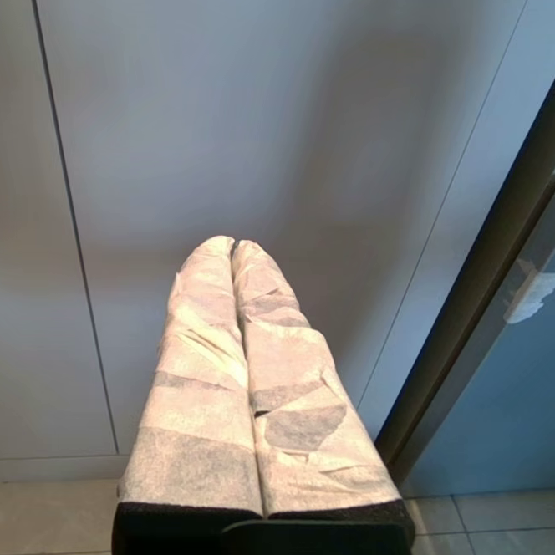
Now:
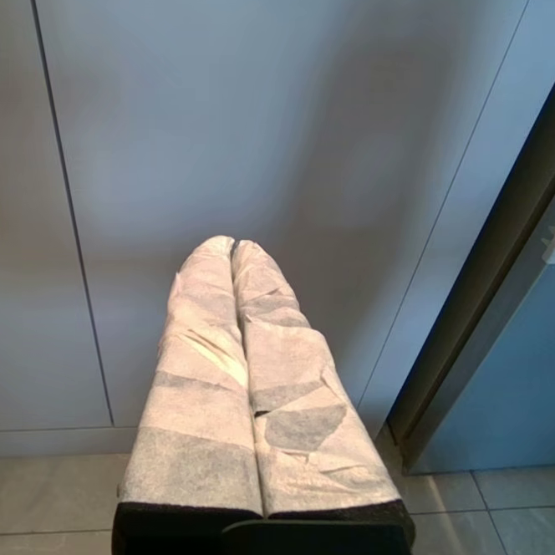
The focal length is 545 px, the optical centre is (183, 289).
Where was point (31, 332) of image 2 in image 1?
[44, 374]
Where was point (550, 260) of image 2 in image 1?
[510, 320]
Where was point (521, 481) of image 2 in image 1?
[499, 504]
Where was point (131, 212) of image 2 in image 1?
[136, 276]
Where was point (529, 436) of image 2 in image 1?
[504, 465]
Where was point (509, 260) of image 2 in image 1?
[477, 314]
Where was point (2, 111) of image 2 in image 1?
[23, 197]
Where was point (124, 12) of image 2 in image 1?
[131, 121]
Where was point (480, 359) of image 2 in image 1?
[453, 401]
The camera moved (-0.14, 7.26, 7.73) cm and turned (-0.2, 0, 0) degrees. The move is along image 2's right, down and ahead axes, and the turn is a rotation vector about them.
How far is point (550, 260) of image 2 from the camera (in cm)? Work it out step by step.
In image 1: (510, 320)
Lens distortion: small
Corrected for the turn = (510, 320) rotated by (0.2, 0, 0) degrees = (510, 318)
Shift in y = 318 - 260 = 58 px
Pixels from centre = 318 - 289 = 29 px
Depth = (focal length · move down - pixels from centre · move ahead) / shift = (545 · 7.26 - 29 · 7.73) / 58 = (3956.7 - 224.17) / 58 = 3732.53 / 58 = 64.4 cm
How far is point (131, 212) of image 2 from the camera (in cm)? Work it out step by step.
In image 1: (136, 276)
Lens distortion: small
Corrected for the turn = (136, 276) rotated by (0.2, 0, 0) degrees = (136, 274)
Shift in y = 274 - 212 = 62 px
Pixels from centre = 274 - 289 = -15 px
Depth = (focal length · move down - pixels from centre · move ahead) / shift = (545 · 7.26 - (-15) · 7.73) / 62 = (3956.7 - (-115.95)) / 62 = 4072.65 / 62 = 65.7 cm
